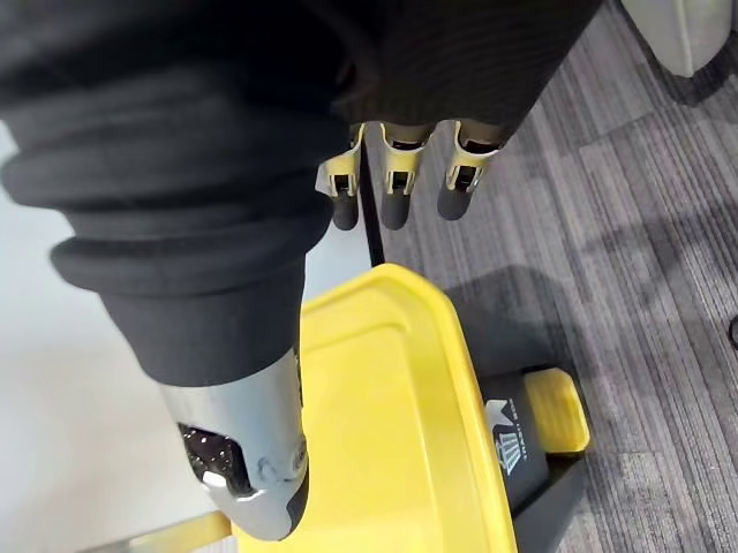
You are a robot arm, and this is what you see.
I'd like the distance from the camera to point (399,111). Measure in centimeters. 7.5cm
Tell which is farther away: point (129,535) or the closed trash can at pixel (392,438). point (129,535)
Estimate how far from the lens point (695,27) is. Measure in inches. 13.0in
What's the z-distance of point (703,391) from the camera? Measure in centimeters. 46.4cm
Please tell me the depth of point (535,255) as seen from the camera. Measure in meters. 0.637m
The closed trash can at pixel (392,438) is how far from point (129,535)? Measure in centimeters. 31.8cm
